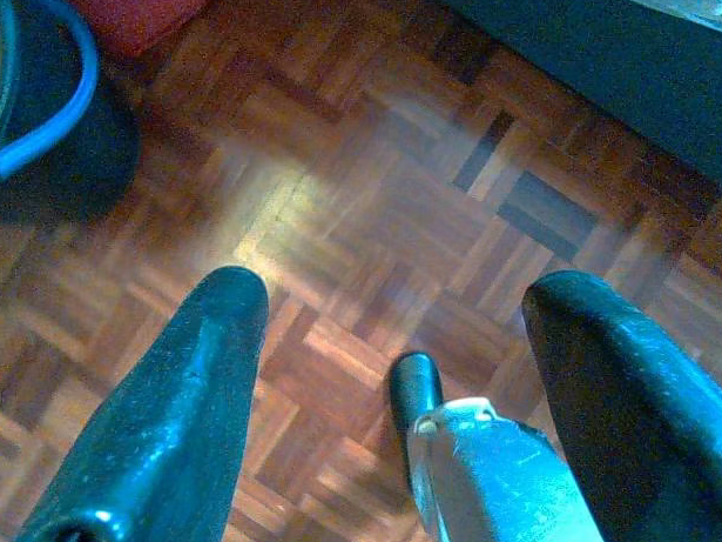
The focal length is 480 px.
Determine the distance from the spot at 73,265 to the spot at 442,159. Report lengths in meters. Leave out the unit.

0.54

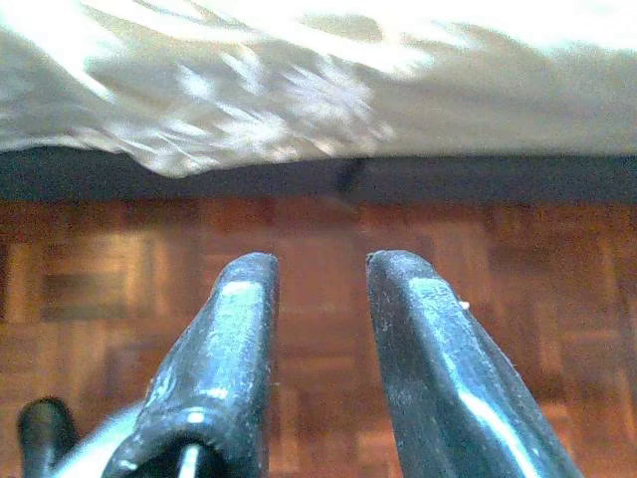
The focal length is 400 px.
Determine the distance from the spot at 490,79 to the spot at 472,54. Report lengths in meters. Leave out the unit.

0.03

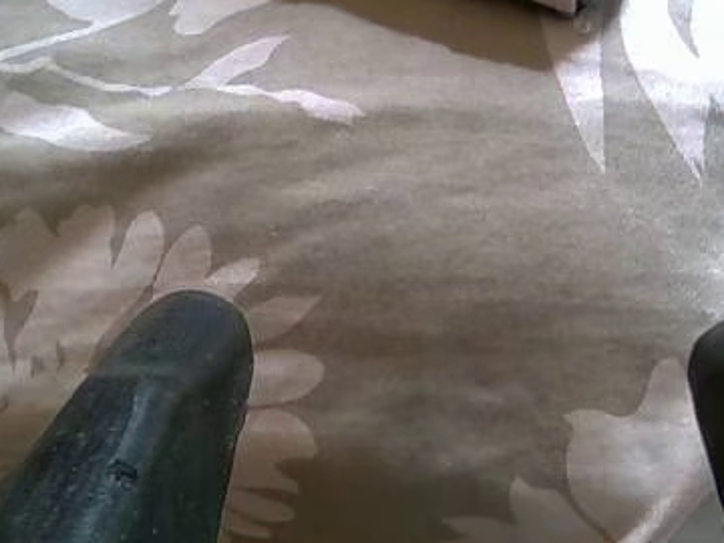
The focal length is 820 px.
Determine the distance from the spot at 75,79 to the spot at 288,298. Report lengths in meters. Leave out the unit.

0.07

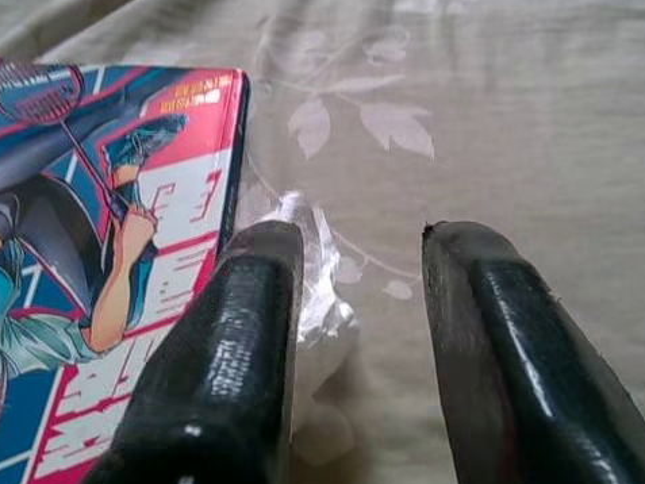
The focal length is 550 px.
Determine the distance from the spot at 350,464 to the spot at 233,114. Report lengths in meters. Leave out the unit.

0.16

